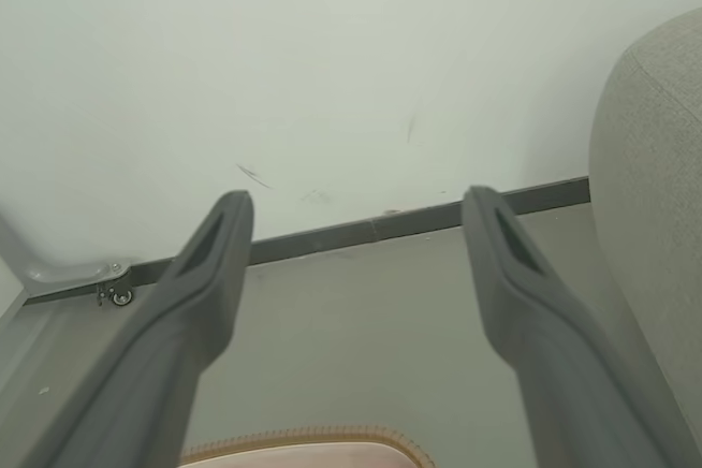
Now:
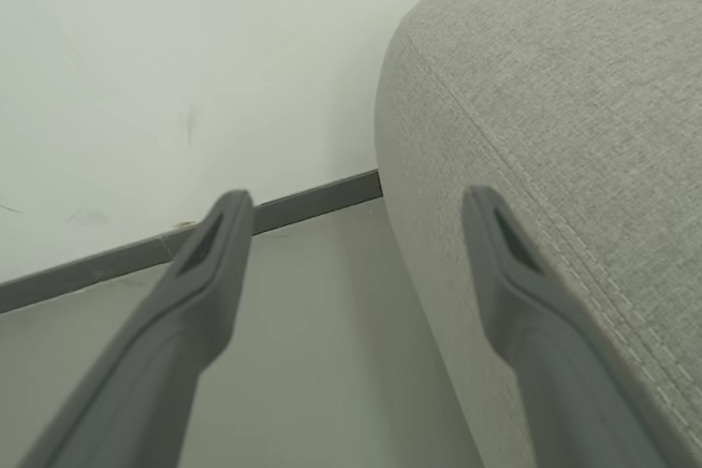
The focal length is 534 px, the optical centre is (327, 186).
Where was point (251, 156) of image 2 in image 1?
[458, 159]
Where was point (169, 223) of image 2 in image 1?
[380, 209]
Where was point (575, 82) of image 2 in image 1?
out of view
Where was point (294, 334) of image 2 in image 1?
hidden
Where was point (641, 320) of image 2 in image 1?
out of view
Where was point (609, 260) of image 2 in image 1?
out of view
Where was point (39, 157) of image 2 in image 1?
[292, 146]
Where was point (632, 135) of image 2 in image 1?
out of view
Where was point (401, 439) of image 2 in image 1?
hidden
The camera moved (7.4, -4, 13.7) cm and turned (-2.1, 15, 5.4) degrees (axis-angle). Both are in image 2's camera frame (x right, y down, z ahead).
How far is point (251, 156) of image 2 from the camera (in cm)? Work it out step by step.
Match in image 1: (458, 159)
Lens distortion: small
Without the rotation = (458, 159) rotated by (2.1, -15, -5.4) degrees = (312, 135)
Parallax in x = 312 − 251 = 61 px
Pixels from centre = 312 − 327 = -15 px
Depth = (focal length × move right − pixels from centre × move ahead) ÷ parallax = (534 × 7.4 − (-15) × 13.7) ÷ 61 = (3951.6 − (-205.5)) ÷ 61 = 4157.1 ÷ 61 = 68.1 cm
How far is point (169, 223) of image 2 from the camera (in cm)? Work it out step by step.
Match in image 1: (380, 209)
Lens distortion: small
Without the rotation = (380, 209) rotated by (2.1, -15, -5.4) degrees = (240, 191)
Parallax in x = 240 − 169 = 71 px
Pixels from centre = 240 − 327 = -87 px
Depth = (focal length × move right − pixels from centre × move ahead) ÷ parallax = (534 × 7.4 − (-87) × 13.7) ÷ 71 = (3951.6 − (-1191.9)) ÷ 71 = 5143.5 ÷ 71 = 72.4 cm
